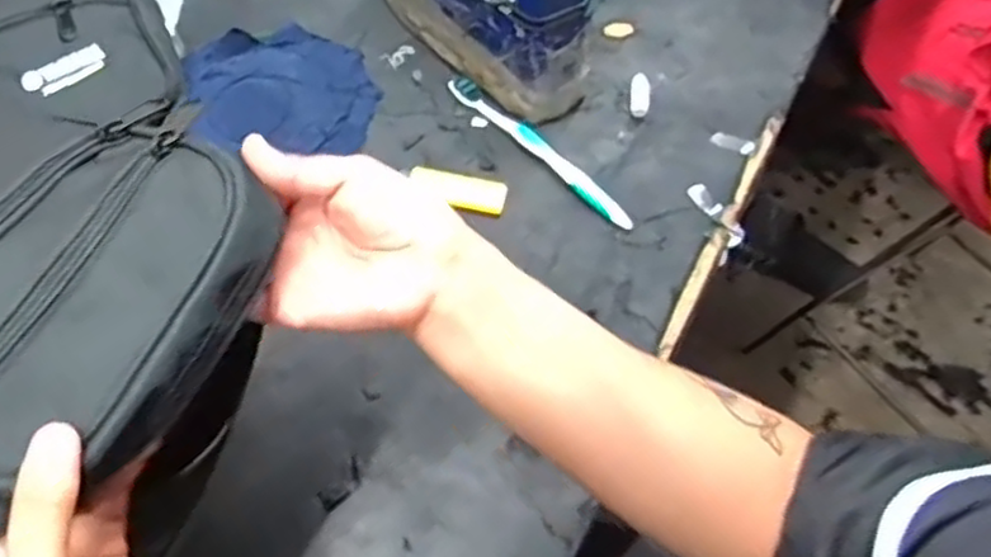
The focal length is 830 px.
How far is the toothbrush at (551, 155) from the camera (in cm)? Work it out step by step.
Opposite edges: (451, 79), (634, 226)
True span across the line of sight ≈ 17.2 cm
Span in the image = sqrt((634 - 451)^2 + (226 - 79)^2) = 235 px
Distance = focal length * true span / span in the image = 830 * 17.2 / 235 = 60.7 cm
